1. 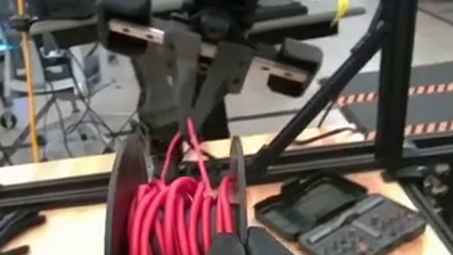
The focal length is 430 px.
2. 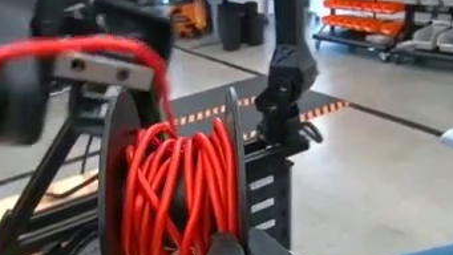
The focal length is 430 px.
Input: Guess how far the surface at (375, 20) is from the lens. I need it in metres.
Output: roughly 3.999 metres
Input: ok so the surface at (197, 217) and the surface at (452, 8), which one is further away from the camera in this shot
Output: the surface at (452, 8)
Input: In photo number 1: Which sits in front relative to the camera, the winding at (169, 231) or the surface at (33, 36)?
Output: the winding at (169, 231)
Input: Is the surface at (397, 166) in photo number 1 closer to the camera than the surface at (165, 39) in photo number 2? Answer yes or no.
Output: no
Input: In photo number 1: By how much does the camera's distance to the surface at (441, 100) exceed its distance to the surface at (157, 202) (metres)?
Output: roughly 2.703 metres
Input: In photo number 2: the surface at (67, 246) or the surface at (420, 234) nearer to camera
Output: the surface at (67, 246)
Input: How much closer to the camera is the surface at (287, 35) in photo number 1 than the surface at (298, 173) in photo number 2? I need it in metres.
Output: 1.156 metres
